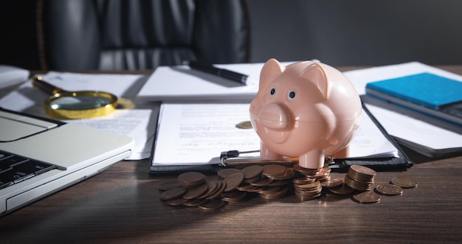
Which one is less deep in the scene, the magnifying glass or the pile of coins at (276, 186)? The pile of coins
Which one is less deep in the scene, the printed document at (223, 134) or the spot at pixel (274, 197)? The spot at pixel (274, 197)
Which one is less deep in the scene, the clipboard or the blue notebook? The clipboard
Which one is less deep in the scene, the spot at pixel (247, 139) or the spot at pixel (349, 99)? The spot at pixel (349, 99)
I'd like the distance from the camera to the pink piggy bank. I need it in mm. 633 mm
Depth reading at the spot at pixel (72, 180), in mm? 661 mm
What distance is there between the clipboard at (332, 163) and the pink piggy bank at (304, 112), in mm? 81 mm
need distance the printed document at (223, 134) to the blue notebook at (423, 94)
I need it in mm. 236 mm
